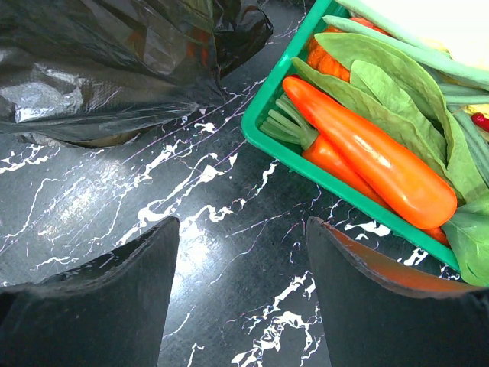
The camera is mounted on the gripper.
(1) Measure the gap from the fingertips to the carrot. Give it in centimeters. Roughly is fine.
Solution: approx 14 cm
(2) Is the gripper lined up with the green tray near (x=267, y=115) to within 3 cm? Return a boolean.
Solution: False
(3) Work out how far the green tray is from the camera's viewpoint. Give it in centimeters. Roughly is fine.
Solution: The depth is 27 cm.
